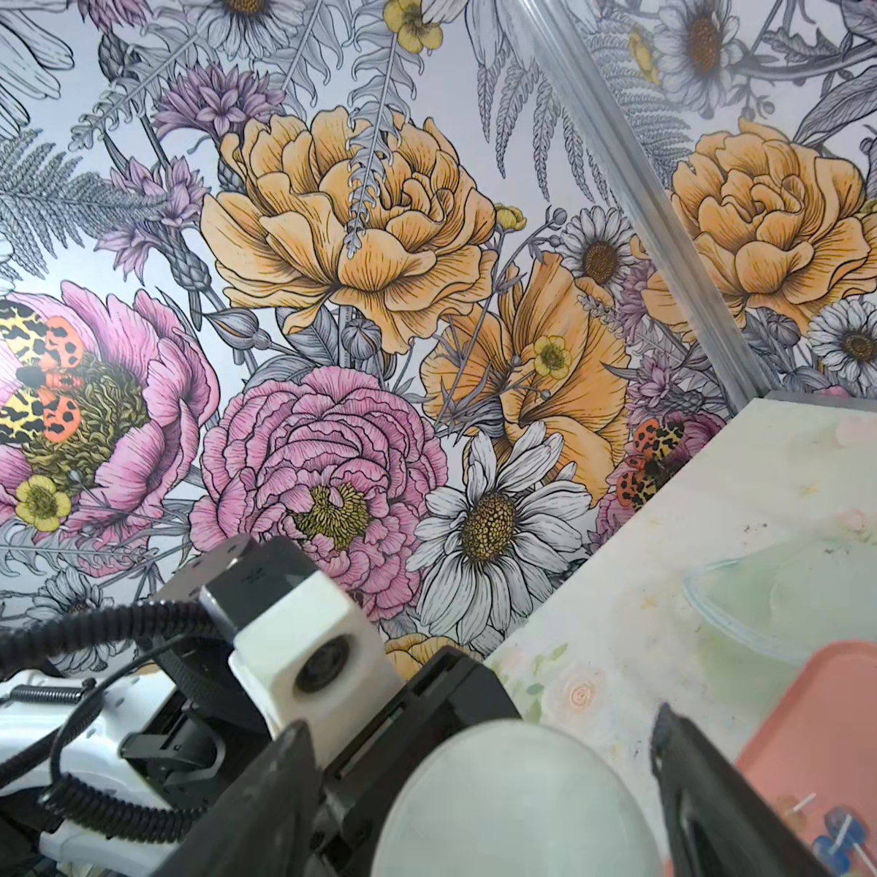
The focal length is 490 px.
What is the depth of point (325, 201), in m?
0.603
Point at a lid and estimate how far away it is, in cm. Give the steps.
Position in the image: (513, 797)
Edge pixels: (396, 798), (632, 798)
Span in pixels = 632 − 396 = 236 px
True span ≈ 4.8 cm
Depth = focal length × true span ÷ span in pixels = 490 × 4.8 ÷ 236 = 10.0 cm
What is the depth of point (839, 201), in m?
0.495
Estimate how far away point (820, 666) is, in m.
0.414
